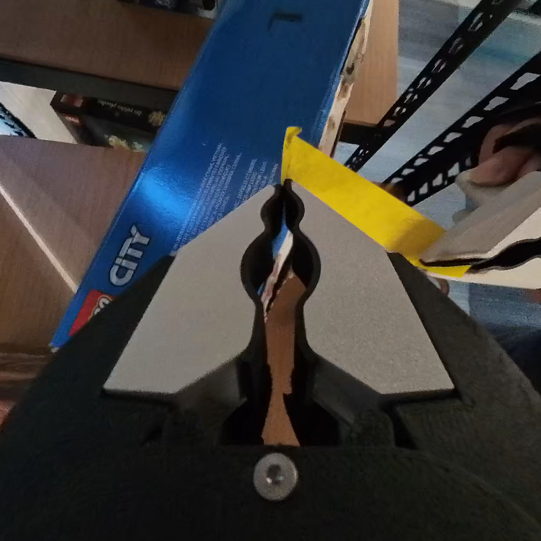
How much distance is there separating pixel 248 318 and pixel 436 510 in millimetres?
44

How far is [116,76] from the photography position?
438 mm

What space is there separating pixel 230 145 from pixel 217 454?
5.32 inches

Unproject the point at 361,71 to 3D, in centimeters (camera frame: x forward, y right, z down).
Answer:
(48.3, 12.9, -28.4)

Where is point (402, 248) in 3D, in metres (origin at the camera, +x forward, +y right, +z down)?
(0.171, 0.062, -0.011)

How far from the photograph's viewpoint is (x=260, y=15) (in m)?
0.176

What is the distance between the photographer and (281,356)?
42.8 cm

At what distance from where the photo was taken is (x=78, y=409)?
68 mm

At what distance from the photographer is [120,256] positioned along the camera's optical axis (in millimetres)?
162

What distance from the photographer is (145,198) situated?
0.166 m

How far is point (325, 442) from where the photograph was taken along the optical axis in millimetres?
392

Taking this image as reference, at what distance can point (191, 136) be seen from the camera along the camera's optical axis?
168mm

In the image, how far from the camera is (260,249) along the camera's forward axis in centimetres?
10.3

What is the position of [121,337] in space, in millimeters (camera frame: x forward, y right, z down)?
(79, -30, 12)
